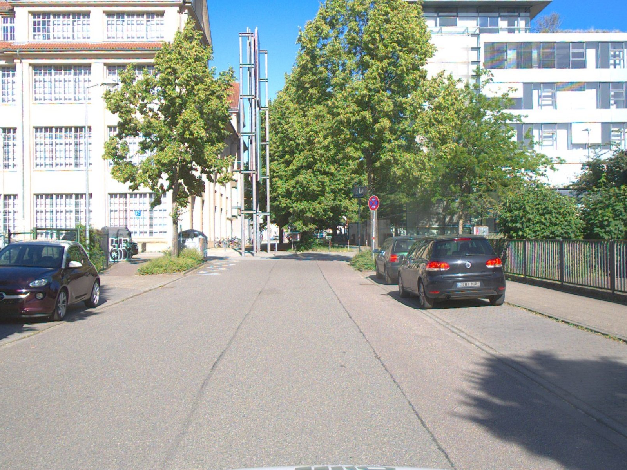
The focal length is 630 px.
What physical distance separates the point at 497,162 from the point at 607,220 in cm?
2634

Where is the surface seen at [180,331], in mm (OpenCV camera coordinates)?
(-2192, 1514, 10466)

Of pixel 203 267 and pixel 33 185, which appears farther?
pixel 33 185

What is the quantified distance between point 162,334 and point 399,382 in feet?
15.7

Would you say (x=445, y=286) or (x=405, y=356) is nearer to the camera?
(x=405, y=356)

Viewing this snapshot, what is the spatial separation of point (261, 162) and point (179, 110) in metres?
26.3

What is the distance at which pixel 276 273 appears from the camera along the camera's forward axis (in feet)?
83.0

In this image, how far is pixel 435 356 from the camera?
321 inches

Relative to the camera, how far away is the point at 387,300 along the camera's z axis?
1528 centimetres

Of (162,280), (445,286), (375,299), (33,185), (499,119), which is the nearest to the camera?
(445,286)

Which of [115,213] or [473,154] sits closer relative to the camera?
[473,154]

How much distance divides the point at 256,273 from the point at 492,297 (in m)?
13.8

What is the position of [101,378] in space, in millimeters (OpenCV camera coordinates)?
(-2379, 1532, 7090)

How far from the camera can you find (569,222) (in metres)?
19.2

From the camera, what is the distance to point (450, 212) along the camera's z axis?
4770 centimetres

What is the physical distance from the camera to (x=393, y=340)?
9317mm

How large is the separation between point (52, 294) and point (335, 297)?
6.77 metres

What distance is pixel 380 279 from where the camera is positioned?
22011 millimetres

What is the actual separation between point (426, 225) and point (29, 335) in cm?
4415

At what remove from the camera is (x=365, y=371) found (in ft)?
23.9

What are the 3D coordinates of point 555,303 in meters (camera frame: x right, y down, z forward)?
(4.86, 1.31, 12.76)

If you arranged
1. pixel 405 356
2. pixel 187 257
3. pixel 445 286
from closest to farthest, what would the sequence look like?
pixel 405 356 → pixel 445 286 → pixel 187 257

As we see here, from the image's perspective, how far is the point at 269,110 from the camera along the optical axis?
56.1m
